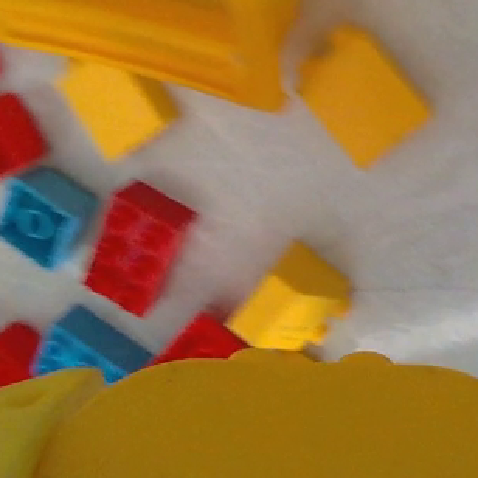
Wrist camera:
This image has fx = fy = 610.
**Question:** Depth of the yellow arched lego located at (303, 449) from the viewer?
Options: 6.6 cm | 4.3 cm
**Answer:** 6.6 cm

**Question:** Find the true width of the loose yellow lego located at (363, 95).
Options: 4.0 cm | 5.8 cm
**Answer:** 4.0 cm

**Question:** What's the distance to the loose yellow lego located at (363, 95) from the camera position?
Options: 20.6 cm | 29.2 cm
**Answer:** 20.6 cm

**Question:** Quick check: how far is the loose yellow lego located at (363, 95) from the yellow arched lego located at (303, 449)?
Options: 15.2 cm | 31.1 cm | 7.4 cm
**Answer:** 15.2 cm

